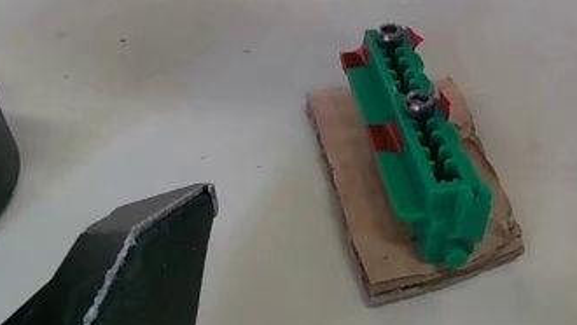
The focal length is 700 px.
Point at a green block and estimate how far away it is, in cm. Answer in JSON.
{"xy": [437, 193], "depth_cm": 10.1}
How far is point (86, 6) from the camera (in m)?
0.162
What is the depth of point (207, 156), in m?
0.126
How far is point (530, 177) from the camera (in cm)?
12.5
